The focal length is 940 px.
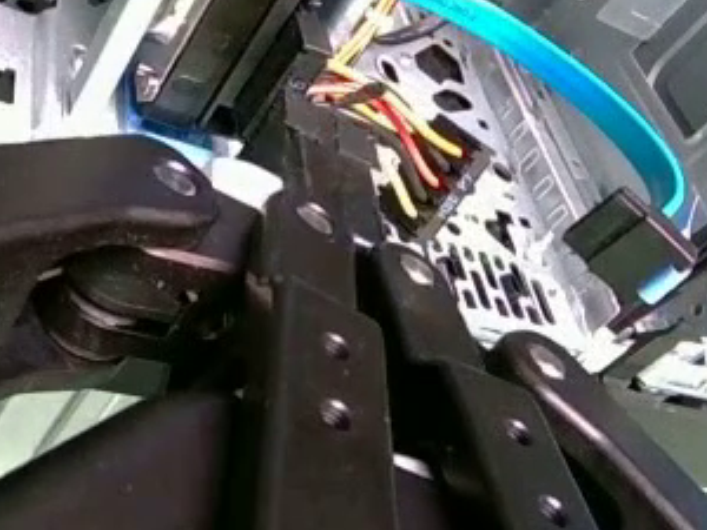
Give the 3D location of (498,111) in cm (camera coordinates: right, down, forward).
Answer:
(4.7, -5.1, 31.2)

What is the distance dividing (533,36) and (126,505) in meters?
0.17

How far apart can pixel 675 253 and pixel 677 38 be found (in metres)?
0.17

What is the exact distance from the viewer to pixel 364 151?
150mm

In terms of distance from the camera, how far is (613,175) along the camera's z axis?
1.032 ft

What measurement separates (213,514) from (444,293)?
6.3 centimetres

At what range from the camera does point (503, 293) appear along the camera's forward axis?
0.25 metres

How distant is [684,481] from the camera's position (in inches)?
4.56

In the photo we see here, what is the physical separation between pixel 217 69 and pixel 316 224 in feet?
0.18

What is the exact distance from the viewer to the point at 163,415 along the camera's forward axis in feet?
0.27

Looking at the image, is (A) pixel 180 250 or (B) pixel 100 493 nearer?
(B) pixel 100 493

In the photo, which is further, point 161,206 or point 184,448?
point 161,206

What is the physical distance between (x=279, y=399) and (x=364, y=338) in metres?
0.02

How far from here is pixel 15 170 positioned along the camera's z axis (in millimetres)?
94

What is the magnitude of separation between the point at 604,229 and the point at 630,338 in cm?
9.7

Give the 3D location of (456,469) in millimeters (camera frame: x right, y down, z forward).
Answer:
(10, 20, 96)

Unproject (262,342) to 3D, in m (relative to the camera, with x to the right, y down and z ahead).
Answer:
(-0.009, 0.007, 0.091)

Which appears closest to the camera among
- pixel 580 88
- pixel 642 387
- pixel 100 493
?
pixel 100 493

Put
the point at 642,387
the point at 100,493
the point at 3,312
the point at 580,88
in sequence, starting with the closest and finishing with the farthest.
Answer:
the point at 100,493 < the point at 3,312 < the point at 580,88 < the point at 642,387

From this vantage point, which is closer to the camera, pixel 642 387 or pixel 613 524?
pixel 613 524

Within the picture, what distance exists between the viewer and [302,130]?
0.14 m

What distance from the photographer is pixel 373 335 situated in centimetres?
10.1

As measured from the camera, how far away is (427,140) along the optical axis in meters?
0.18
